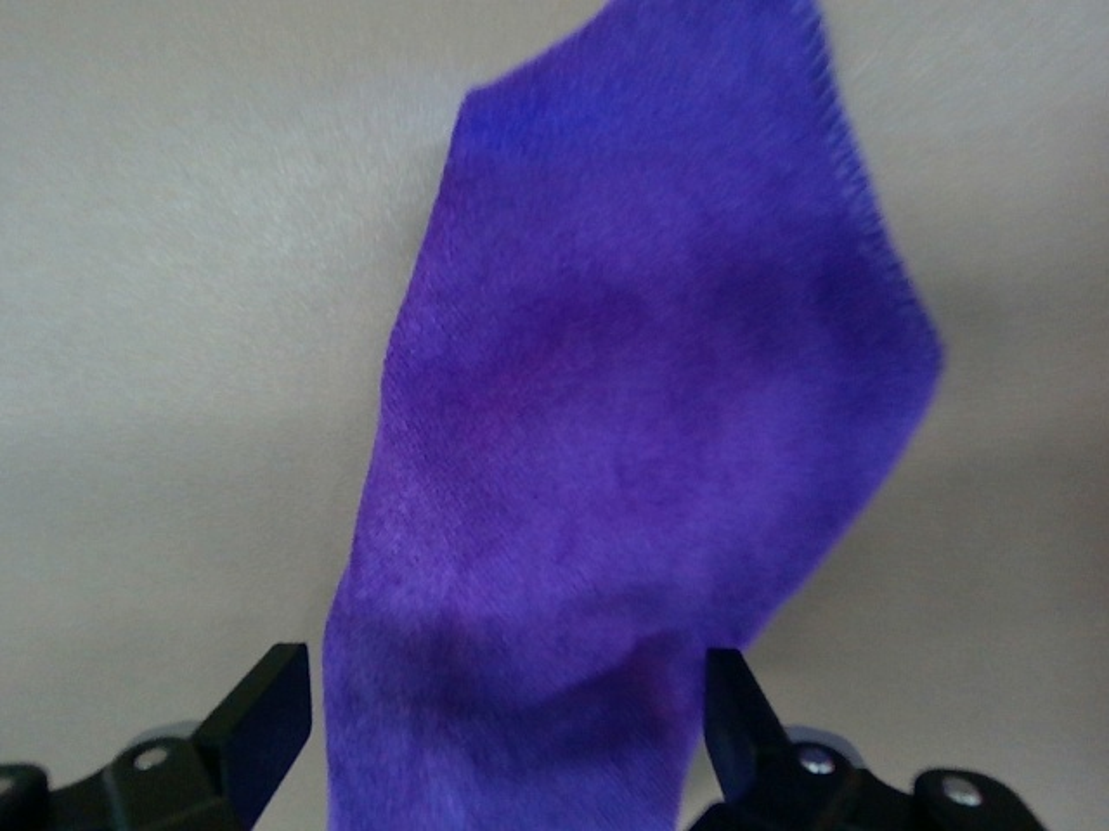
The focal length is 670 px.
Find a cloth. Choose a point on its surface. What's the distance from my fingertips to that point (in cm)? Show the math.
Where the fingertips would meet: at (514, 662), depth ~ 16.4 cm
Cloth: at (643, 431), depth ~ 15.2 cm
Ahead = object depth - fingertip depth = 15.2 - 16.4 = -1.2 cm
Right of the fingertips ~ 3.0 cm
Down from the fingertips ~ -5.7 cm
Total distance = sqrt(ahead**2 + right**2 + down**2) = sqrt((-1.2)**2 + 3.0**2 + (-5.7)**2) = 6.6 cm
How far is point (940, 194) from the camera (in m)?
0.148
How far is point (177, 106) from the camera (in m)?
0.154
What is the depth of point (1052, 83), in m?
0.142
